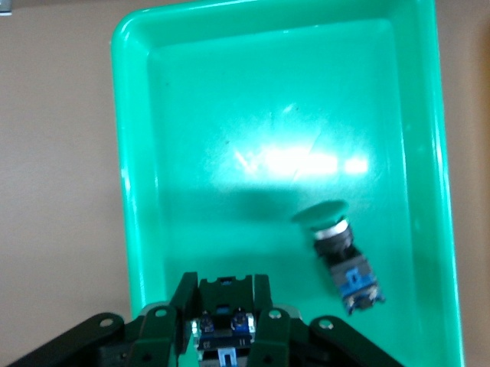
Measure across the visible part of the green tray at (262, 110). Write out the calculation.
True size ≈ 25.0 cm
Opposite edges: (123, 200), (448, 174)
Apparent size = √((448 - 123)² + (200 - 174)²) = 326 px
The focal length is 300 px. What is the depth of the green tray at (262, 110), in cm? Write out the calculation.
Depth = focal length × true size / apparent size = 300 × 25.0 / 326 = 23.0 cm
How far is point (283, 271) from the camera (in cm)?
25.1
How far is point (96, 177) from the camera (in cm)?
26.6
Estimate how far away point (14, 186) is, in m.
0.28
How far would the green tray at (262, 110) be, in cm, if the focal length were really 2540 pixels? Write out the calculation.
Depth = focal length × true size / apparent size = 2540 × 25.0 / 326 = 194.8 cm
